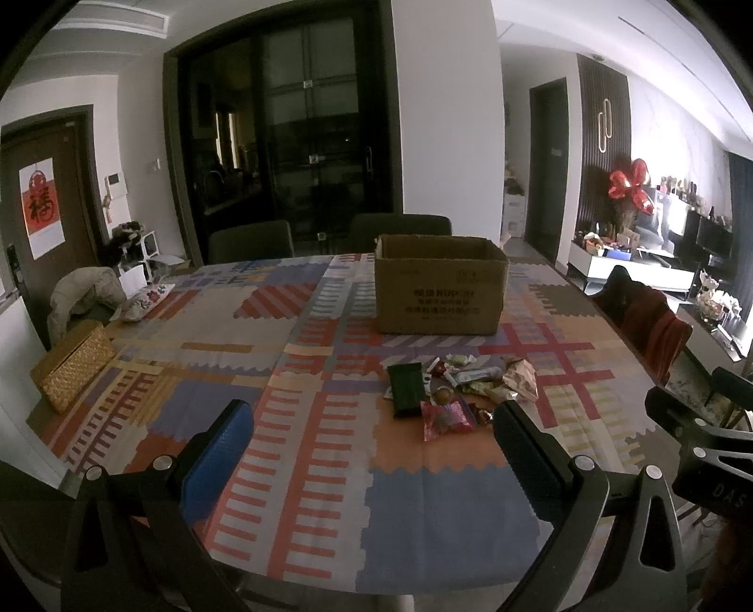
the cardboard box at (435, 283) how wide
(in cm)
22.6 cm
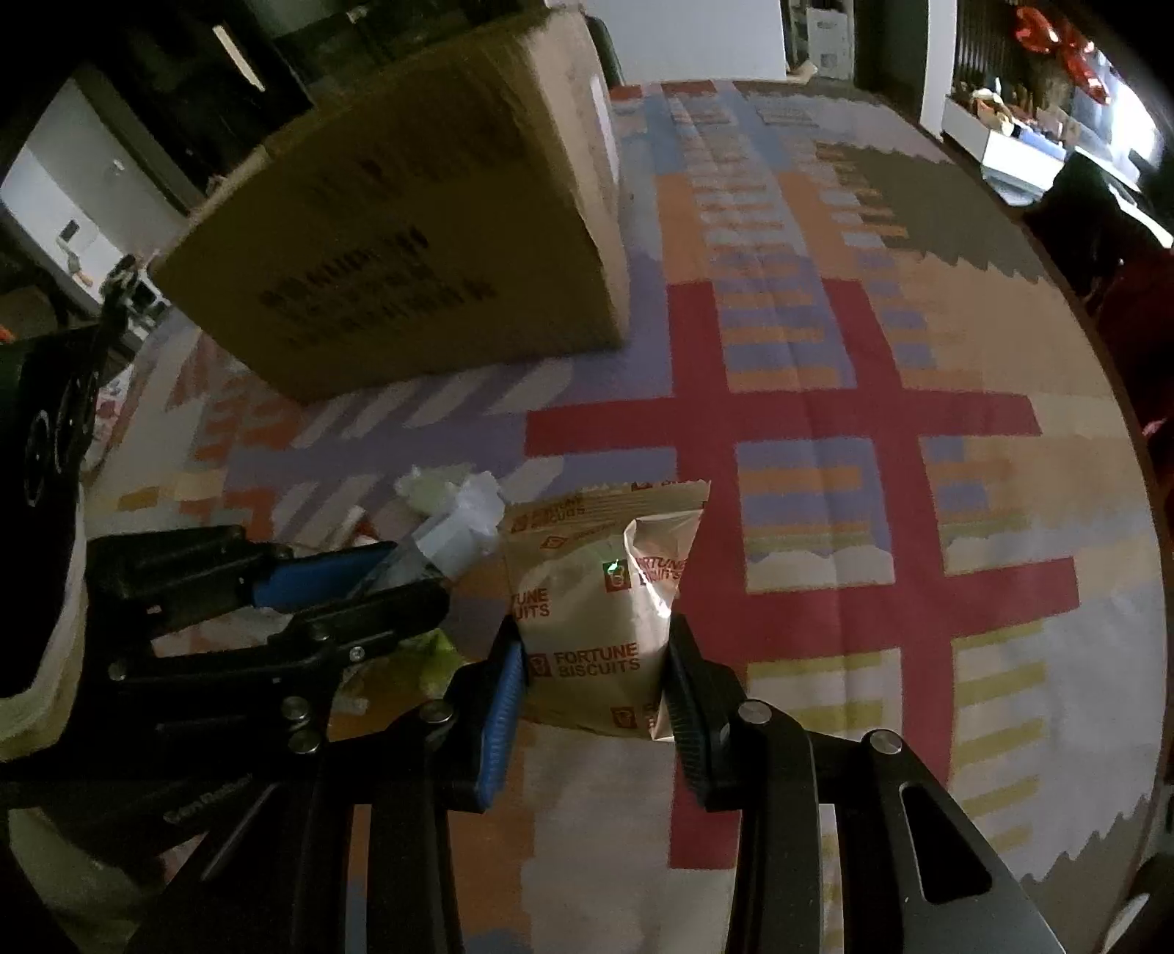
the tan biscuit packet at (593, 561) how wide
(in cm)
4.0 cm
